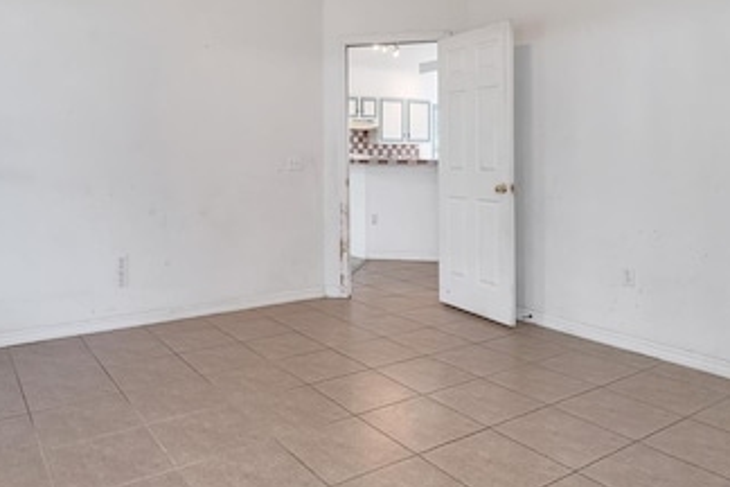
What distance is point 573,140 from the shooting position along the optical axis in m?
3.94

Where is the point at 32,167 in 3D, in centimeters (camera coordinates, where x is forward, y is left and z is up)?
(352, 206, 47)

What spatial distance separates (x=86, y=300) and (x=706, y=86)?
12.8 feet

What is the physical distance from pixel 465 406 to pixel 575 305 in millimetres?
1499

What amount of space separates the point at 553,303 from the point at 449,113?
153 cm

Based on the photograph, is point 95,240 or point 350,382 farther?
point 95,240

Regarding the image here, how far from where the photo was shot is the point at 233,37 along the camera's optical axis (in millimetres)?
4188

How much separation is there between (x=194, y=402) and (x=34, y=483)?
805 millimetres

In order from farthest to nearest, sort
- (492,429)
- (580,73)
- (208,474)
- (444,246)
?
(444,246) > (580,73) > (492,429) > (208,474)

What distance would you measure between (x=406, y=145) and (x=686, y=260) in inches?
197

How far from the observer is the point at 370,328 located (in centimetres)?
416

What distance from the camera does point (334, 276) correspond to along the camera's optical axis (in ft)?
16.0

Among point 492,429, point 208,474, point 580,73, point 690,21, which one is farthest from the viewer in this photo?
point 580,73

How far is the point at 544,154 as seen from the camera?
4126 millimetres

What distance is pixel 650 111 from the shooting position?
138 inches

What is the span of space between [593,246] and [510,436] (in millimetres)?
1704

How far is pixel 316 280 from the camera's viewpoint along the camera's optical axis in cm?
487

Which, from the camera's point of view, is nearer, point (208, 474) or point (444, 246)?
point (208, 474)

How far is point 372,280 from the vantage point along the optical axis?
18.4 ft

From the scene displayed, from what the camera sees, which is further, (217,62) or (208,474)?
(217,62)

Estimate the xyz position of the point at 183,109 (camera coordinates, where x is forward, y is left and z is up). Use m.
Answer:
(4.03, 1.29, 0.96)

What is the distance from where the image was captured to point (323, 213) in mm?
4803

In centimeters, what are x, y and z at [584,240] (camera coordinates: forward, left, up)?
(397, -140, 5)
